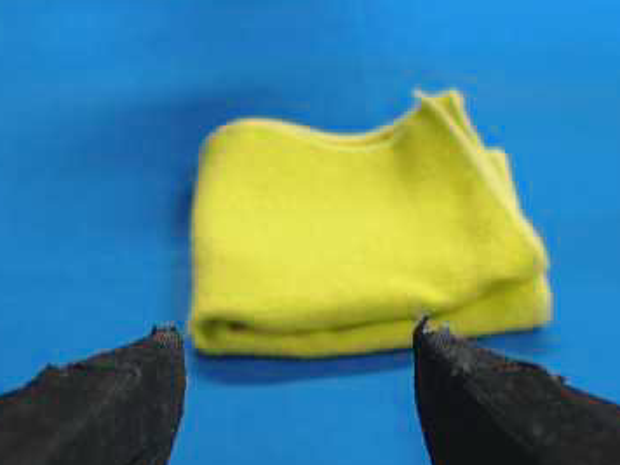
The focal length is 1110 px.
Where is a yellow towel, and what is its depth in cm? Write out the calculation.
Pixel: (354, 235)
Edge pixels: (192, 253), (519, 206)
Span in the image = √((519 − 192)² + (253 − 206)²) = 330 px
Real span ≈ 14.0 cm
Distance from the camera = focal length × real span / span in the image = 1110 × 14.0 / 330 = 47.1 cm
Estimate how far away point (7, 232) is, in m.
0.538
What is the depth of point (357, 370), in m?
0.451
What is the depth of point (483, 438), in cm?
12.7
